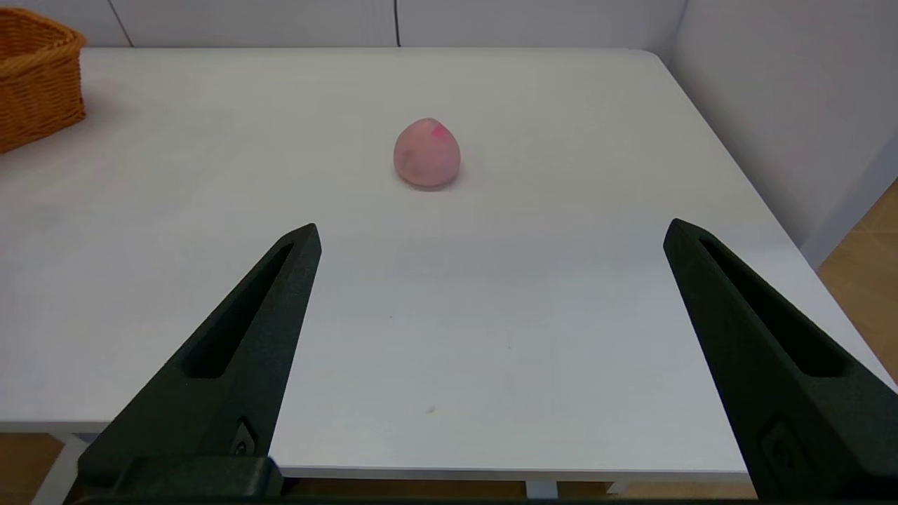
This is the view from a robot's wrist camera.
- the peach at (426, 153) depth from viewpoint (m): 0.39
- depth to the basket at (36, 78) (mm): 449
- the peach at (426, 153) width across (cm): 6
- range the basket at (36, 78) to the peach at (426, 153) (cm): 41
